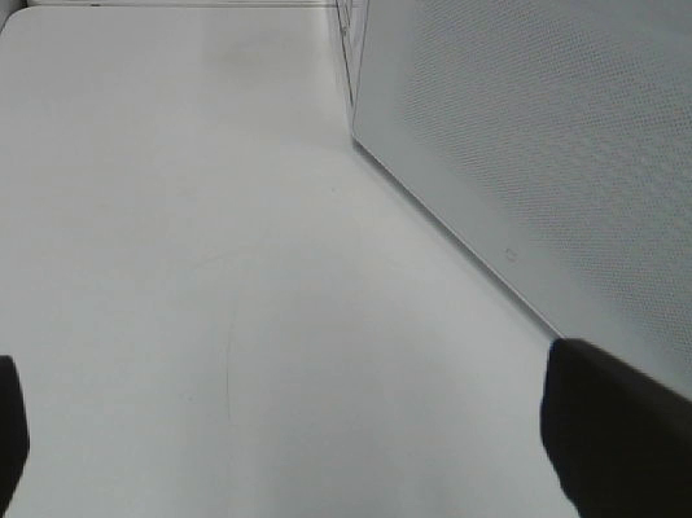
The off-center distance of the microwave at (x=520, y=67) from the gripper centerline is 13.7 cm to the right.
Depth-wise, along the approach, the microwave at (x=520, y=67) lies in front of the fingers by 25.7 cm.
